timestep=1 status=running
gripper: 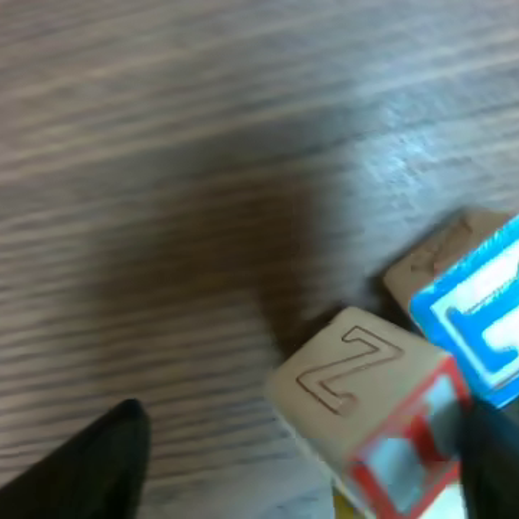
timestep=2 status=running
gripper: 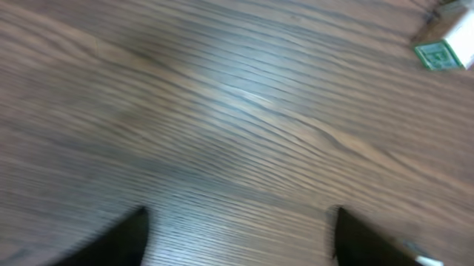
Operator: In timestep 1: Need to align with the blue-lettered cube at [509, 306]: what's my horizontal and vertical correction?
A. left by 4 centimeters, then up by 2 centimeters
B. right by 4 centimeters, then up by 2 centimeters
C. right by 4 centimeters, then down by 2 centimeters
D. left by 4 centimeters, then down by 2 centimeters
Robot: B
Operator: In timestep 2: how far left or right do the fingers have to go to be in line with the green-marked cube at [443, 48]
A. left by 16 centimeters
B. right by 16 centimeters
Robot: B
